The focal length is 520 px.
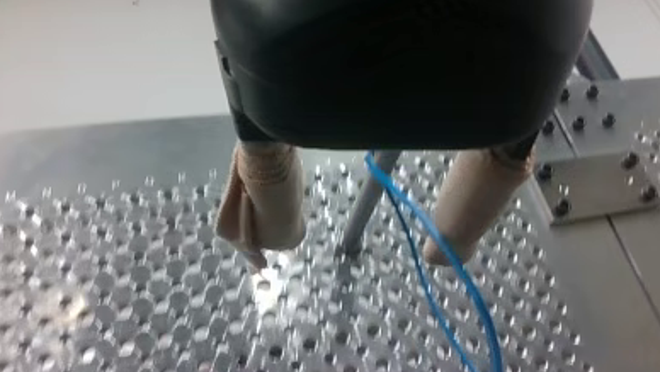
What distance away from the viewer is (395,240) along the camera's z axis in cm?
34.5

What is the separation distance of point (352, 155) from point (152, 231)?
0.477 feet

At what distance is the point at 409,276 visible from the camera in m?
0.33

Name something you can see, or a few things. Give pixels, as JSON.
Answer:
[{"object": "cable", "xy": [434, 235]}]

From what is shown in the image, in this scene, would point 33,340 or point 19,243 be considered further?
point 19,243

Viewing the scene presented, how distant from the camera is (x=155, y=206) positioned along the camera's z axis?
32.7 centimetres

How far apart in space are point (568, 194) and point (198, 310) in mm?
275

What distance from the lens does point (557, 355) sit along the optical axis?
32.3 cm

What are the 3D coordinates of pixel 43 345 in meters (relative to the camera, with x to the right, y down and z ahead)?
(-0.152, 0.085, 0.278)

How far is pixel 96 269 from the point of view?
302mm

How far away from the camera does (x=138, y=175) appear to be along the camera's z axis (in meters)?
0.34

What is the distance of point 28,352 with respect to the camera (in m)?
0.28

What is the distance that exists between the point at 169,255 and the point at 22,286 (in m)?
0.08

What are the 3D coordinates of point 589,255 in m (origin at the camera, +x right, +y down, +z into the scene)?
(0.185, 0.050, 0.365)

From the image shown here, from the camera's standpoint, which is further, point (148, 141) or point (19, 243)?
point (148, 141)

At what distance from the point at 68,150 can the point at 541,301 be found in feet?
1.06

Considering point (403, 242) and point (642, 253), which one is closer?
point (403, 242)

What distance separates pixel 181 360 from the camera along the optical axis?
0.28 meters
